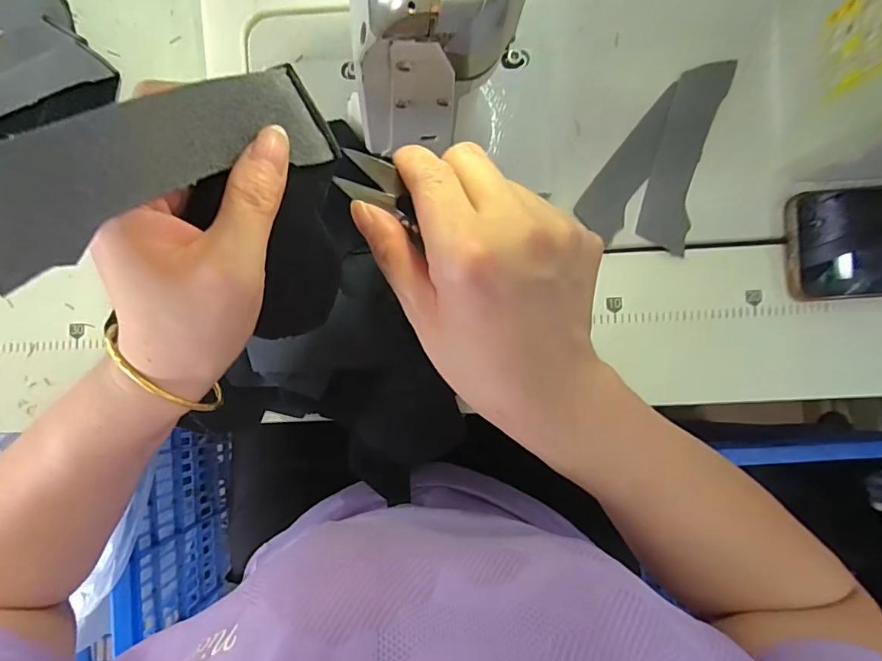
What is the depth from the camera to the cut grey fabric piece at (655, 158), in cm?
34.1
